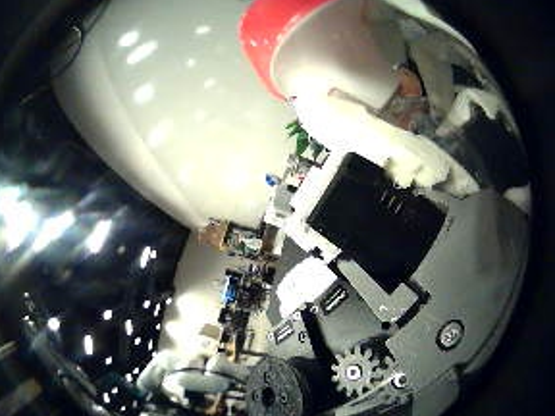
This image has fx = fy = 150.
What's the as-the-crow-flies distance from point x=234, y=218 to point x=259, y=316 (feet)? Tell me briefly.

10.0 feet or so.

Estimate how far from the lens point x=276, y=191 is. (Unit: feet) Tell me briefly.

2.9 feet from the camera.

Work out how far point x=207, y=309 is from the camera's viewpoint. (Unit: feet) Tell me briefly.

Approximately 14.7 feet.

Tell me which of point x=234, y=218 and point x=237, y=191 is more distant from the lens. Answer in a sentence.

Point x=234, y=218 is deeper.

